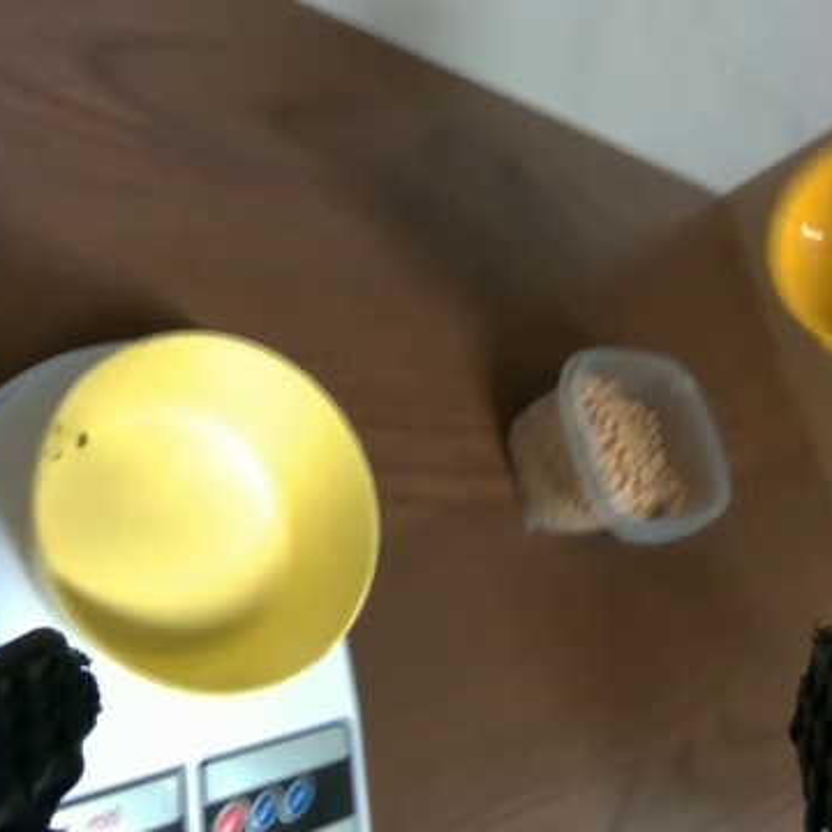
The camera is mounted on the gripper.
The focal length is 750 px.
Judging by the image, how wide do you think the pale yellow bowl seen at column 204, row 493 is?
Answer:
Probably around 11.5 cm.
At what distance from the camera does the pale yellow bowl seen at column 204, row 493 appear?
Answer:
About 28.5 cm from the camera.
